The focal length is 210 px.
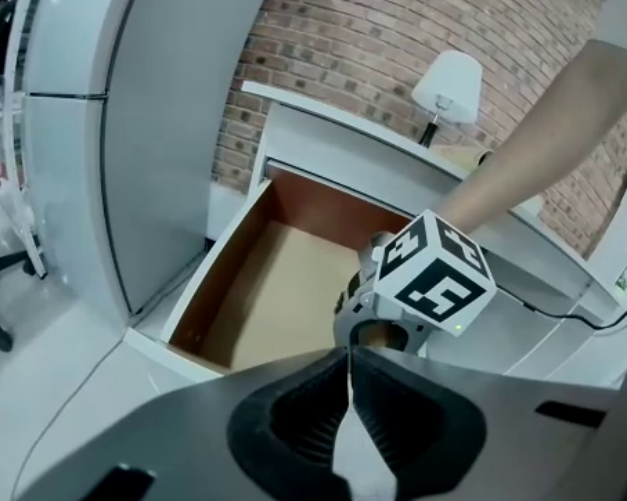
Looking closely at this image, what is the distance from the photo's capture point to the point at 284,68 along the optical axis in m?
0.648

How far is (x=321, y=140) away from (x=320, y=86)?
600 mm

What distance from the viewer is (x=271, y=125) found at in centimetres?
27.8

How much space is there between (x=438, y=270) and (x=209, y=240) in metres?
1.097

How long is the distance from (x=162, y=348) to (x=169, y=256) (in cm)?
75.4

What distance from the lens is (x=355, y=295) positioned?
205mm

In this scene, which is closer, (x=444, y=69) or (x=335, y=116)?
(x=335, y=116)

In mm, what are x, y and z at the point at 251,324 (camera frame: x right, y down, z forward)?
(-96, 112, 308)

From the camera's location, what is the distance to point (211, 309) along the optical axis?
0.280 m

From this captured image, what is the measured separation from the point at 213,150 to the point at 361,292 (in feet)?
2.798

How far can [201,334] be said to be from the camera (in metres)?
0.267

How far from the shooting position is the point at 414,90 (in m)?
0.495

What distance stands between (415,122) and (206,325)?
889mm

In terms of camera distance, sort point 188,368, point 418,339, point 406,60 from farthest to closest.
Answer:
point 406,60 > point 418,339 > point 188,368

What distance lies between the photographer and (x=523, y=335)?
0.439 m

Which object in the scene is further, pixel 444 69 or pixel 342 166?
pixel 444 69

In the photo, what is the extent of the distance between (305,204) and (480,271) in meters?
0.300

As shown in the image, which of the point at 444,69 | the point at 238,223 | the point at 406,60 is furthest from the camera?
the point at 406,60

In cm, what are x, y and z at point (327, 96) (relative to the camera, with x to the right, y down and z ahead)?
(3.7, -57.8, 67.8)

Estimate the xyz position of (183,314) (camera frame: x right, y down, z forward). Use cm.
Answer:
(-14.1, 6.9, 20.7)

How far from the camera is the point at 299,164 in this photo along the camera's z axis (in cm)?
30.6

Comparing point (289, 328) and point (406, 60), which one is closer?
point (289, 328)

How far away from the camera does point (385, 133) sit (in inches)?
8.41
